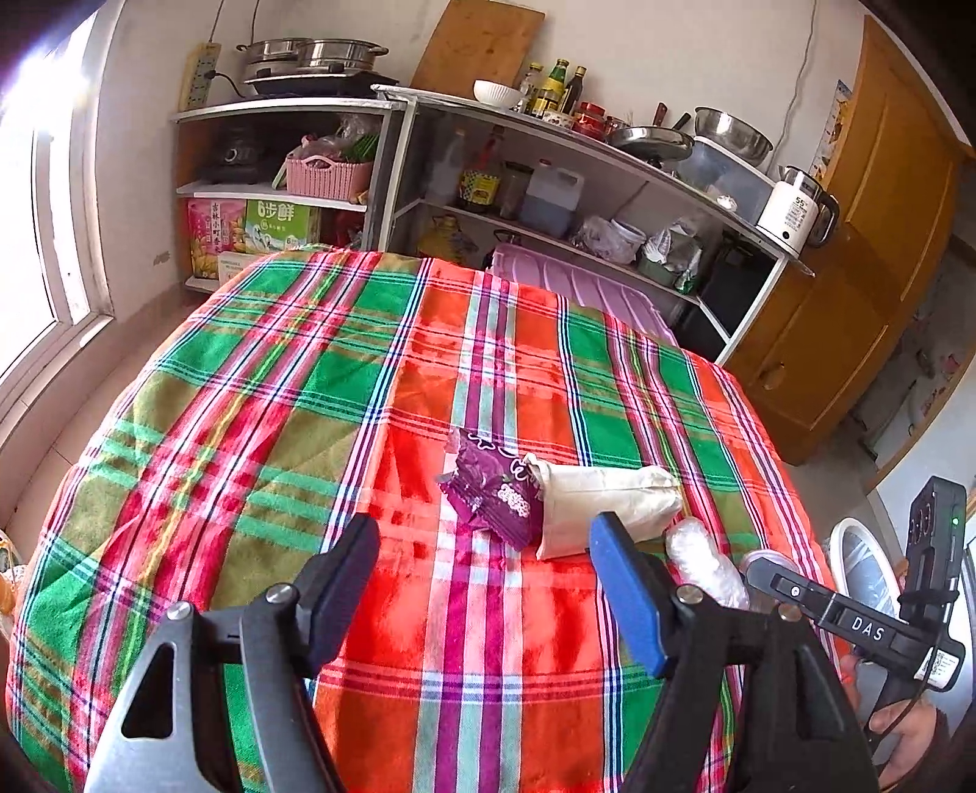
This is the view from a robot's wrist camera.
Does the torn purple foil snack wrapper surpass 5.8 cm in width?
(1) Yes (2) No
2
